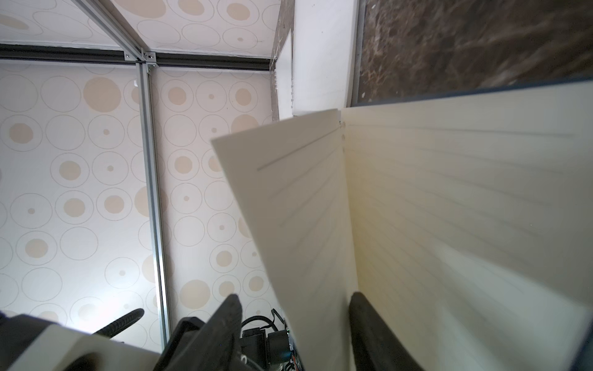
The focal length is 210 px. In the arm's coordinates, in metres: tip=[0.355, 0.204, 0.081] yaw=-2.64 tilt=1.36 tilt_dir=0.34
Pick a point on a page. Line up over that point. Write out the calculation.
Page: pixel (507, 321)
Going straight down, the gripper lands at: (338, 295)
Offset right in the picture ≈ 0.034 m
Offset up in the picture ≈ 0.012 m, after correcting for the viewing angle (in raw pixels, the point is below the landing spot)
Picture right, in the arm's axes = (cos(yaw), sin(yaw)) = (cos(-2.64), sin(-2.64)) = (-0.877, -0.481)
Picture up, in the arm's axes = (-sin(yaw), cos(yaw)) = (0.481, -0.877)
Move = offset right × picture right + offset up × picture up = 0.034 × (-0.877, -0.481) + 0.012 × (0.481, -0.877) = (-0.024, -0.027) m
Goal = tip + move = (0.355, 0.204) + (-0.024, -0.027) = (0.331, 0.177) m
Length of the move = √((-0.024)² + (-0.027)²) = 0.036 m
Lined up before the move (within 0.02 m)? 0.036 ≥ 0.02, so no
